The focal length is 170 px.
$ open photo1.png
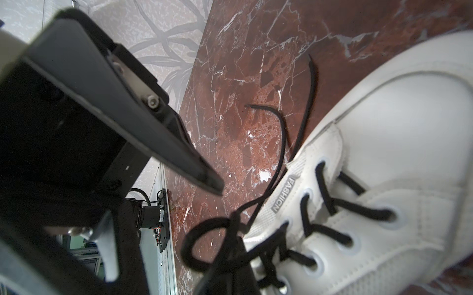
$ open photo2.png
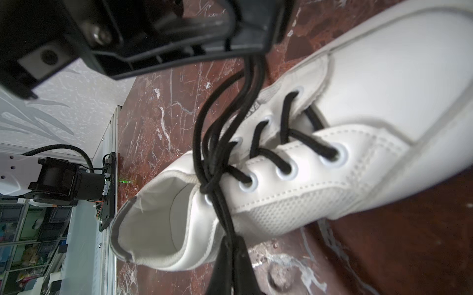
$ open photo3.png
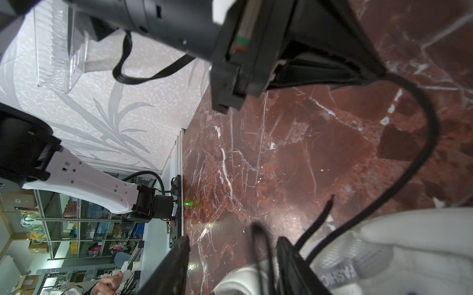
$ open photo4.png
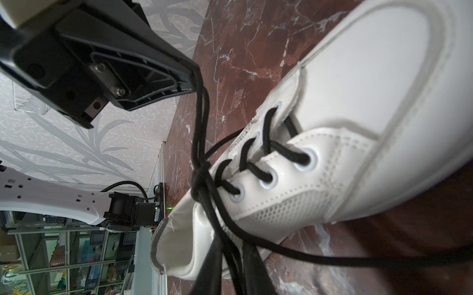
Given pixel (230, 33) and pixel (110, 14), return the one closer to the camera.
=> Pixel (110, 14)
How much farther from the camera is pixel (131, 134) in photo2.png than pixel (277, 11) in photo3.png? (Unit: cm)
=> 36.1 centimetres
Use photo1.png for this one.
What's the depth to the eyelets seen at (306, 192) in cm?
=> Roughly 9.9 centimetres
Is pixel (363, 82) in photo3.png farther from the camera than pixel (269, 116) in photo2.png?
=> Yes
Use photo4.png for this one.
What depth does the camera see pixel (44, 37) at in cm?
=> Roughly 9.4 centimetres
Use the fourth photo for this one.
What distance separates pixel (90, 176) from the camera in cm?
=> Roughly 73.2 centimetres
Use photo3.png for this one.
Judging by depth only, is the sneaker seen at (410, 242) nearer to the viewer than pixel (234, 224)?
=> Yes
